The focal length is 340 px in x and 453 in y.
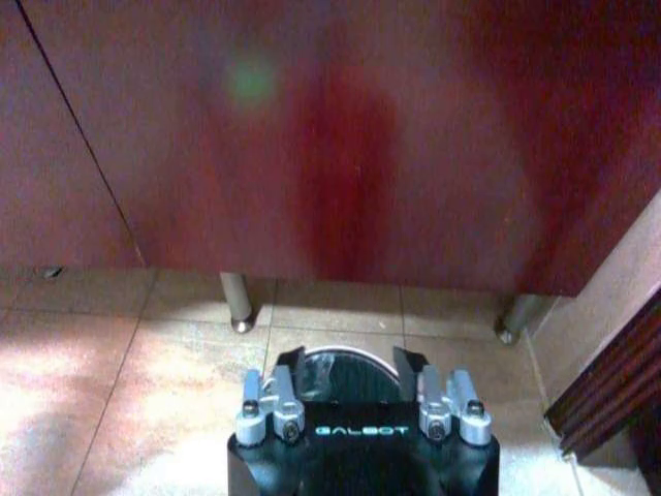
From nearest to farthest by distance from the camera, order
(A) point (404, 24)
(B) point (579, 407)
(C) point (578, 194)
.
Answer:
(A) point (404, 24) < (C) point (578, 194) < (B) point (579, 407)

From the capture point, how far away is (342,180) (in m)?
0.445

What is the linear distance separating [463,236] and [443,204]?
6.3 cm

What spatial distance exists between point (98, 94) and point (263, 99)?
19.1cm

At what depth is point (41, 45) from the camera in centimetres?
35.6

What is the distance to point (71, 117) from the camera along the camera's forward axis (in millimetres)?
402

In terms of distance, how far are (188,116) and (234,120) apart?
55 millimetres

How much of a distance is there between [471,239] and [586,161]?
0.155 m

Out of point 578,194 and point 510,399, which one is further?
point 510,399

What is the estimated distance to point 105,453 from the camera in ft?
1.857

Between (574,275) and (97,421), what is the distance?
83.3cm

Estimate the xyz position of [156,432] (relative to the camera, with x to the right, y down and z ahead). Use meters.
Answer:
(-0.311, 0.234, 0.588)

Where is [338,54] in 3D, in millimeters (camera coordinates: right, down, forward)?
(5, -157, 349)

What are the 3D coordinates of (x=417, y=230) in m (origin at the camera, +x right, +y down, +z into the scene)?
(0.124, -0.026, 0.492)

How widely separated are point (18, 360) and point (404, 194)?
2.421 ft

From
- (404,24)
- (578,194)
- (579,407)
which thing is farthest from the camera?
(579,407)

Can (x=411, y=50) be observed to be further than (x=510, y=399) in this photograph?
No

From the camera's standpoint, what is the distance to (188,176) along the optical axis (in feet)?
1.471

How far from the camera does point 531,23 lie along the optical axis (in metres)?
0.326

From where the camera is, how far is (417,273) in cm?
55.1

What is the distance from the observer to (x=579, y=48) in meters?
0.337

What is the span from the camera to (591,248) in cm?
50.3
